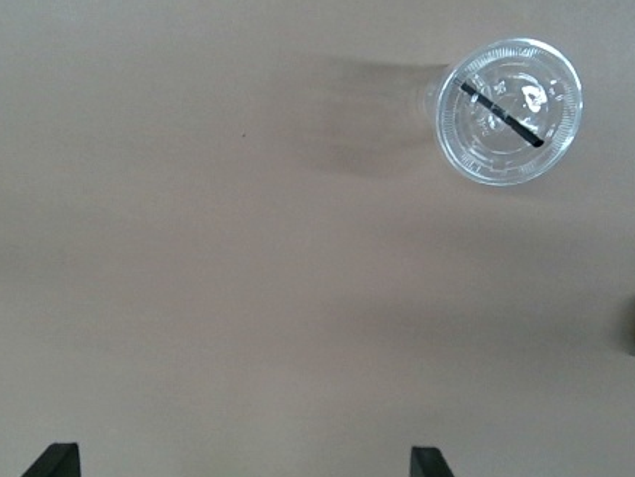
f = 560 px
> How far does the camera sit from the surface at 60,412, in mm? Return JSON.
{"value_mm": 617}
> Camera-to-surface at 616,336 range, in mm? Return JSON.
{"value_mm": 608}
> What's the depth of the surface at 458,143 in this frame, in mm? Return JSON.
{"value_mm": 397}
> If you measured straight from the surface at 616,336 to the surface at 488,230 with a ruler, what would you get, in mm? Return JSON.
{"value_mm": 190}
> Range to the surface at 611,293, in mm? Return JSON.
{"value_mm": 592}
> Compute the depth of the surface at 488,230 in camera coordinates. Measure in mm. Return JSON.
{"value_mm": 568}
> Distance between the surface at 611,293 and the surface at 605,135 please
Measure in mm. Return JSON.
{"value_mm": 164}
